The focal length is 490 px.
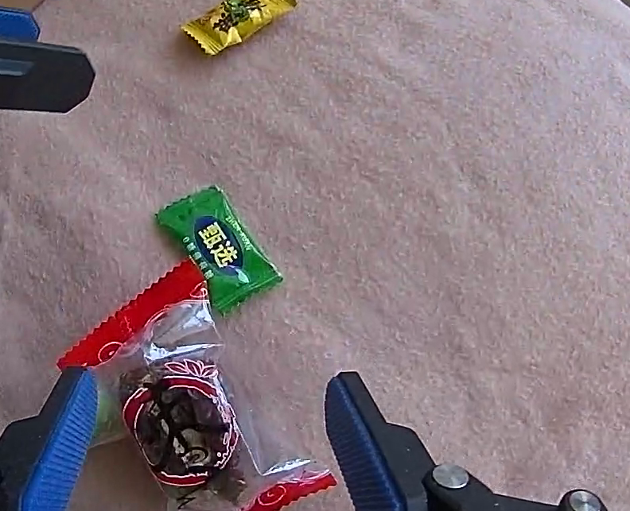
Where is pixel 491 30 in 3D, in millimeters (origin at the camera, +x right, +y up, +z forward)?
(87, 102, 203)

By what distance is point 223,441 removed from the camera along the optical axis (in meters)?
0.13

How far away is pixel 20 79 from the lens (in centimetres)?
10.0

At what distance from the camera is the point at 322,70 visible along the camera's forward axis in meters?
0.20

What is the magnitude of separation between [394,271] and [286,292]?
4.0 cm

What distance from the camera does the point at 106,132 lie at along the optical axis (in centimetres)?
18.6

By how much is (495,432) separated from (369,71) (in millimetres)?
148

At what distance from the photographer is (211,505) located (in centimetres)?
13.8

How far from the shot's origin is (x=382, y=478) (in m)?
0.08

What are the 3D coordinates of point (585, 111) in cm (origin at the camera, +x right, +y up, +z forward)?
(12.8, 6.4, 19.5)

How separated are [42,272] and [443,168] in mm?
161

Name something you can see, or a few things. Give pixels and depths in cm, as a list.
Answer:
- small green foil candy packet (222,250): 16.9 cm

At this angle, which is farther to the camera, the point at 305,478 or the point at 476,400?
the point at 476,400

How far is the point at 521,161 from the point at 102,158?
0.17 meters

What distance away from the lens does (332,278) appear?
0.17 metres

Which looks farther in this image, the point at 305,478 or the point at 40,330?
the point at 40,330

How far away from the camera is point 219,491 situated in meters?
0.14
